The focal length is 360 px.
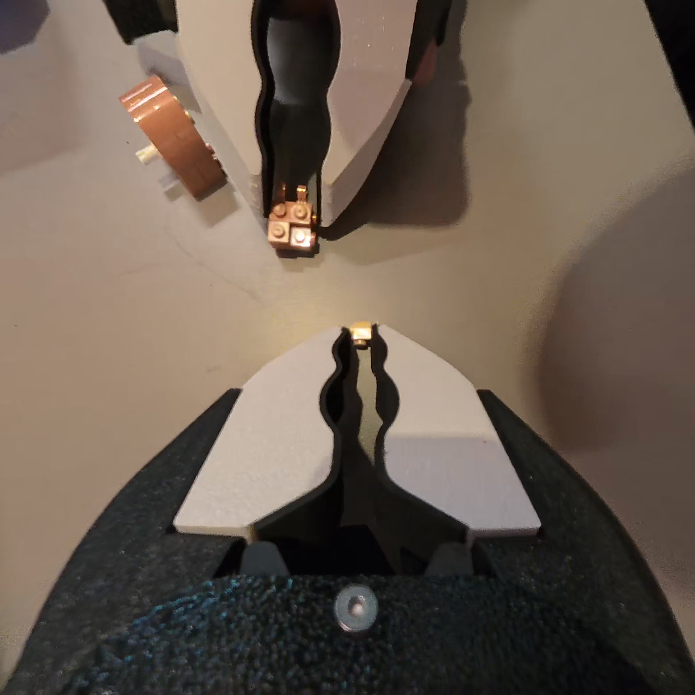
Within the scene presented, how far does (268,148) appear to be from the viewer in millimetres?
131

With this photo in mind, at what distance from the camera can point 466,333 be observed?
146 millimetres

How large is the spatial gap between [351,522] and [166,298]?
0.12 metres

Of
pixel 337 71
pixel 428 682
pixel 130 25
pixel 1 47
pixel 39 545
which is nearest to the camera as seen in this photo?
pixel 428 682

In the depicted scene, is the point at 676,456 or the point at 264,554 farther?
the point at 676,456

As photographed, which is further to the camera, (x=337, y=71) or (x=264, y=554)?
(x=337, y=71)

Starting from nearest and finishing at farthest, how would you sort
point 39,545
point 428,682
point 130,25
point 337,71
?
point 428,682 → point 337,71 → point 39,545 → point 130,25

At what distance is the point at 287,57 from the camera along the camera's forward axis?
175 mm

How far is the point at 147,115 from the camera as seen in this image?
13.4 cm

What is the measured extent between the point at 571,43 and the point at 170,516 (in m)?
0.24

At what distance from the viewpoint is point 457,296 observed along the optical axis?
0.489 feet

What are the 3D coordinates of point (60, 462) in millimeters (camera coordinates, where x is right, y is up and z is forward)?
(-109, -45, 141)

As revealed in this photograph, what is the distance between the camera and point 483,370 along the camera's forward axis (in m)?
0.14

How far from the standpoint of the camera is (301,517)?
0.07 m

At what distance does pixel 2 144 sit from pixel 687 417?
1.014 feet

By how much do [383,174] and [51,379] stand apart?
160mm

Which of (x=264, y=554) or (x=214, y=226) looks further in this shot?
(x=214, y=226)

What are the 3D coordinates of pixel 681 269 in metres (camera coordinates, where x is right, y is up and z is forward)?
(0.140, 0.032, 0.147)

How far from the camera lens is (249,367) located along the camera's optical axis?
0.481ft

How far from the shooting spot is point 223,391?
0.14m

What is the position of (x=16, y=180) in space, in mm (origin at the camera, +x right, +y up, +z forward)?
(-143, 72, 166)

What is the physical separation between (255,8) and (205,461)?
12.4 centimetres

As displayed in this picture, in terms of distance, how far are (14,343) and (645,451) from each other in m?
0.25
